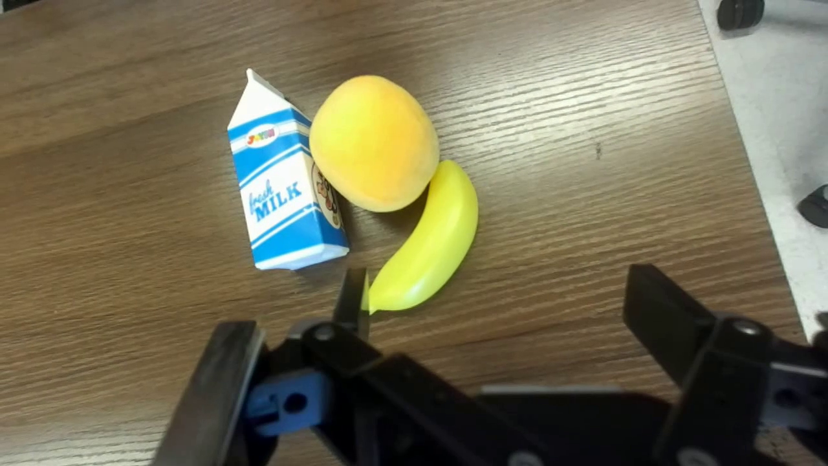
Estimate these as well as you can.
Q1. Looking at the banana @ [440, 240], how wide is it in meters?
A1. Roughly 0.031 meters.

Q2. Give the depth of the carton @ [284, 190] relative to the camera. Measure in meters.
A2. Roughly 0.240 meters.

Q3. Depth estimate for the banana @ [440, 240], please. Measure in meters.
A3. Roughly 0.246 meters.

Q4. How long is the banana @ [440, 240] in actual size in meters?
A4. Roughly 0.081 meters.

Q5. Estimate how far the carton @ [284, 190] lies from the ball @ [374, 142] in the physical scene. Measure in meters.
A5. Roughly 0.056 meters.

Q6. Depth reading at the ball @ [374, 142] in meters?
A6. Roughly 0.218 meters.

